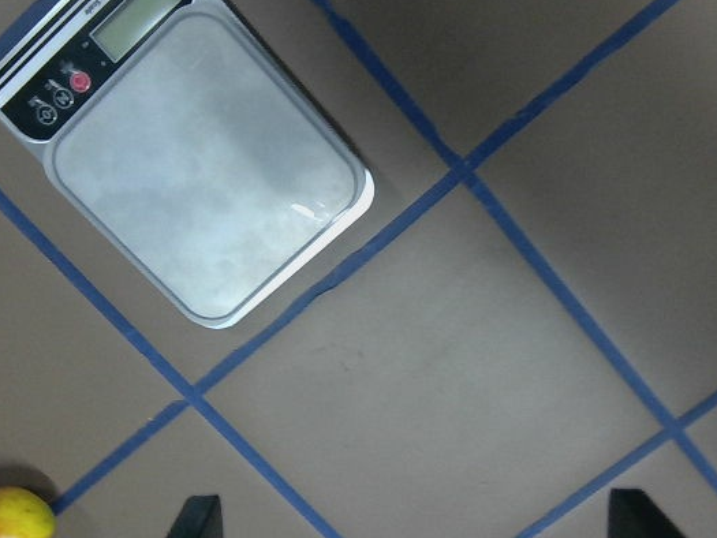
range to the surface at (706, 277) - 423 millimetres.
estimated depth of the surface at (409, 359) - 434 millimetres.
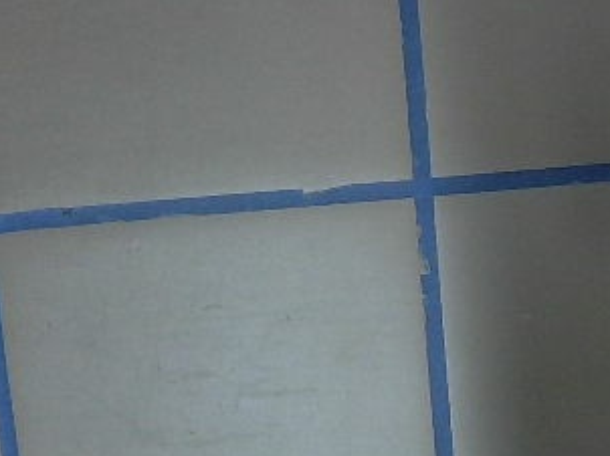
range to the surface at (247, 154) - 509 millimetres.
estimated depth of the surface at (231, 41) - 505 millimetres.
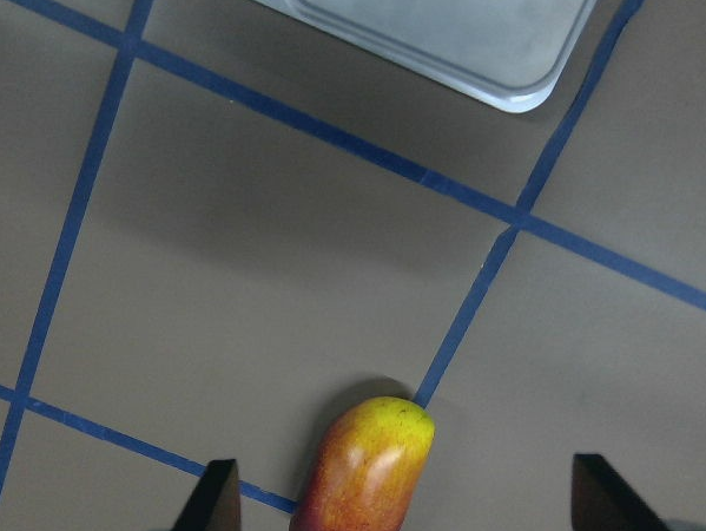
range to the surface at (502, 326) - 330 millimetres.
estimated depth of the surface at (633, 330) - 327 millimetres.
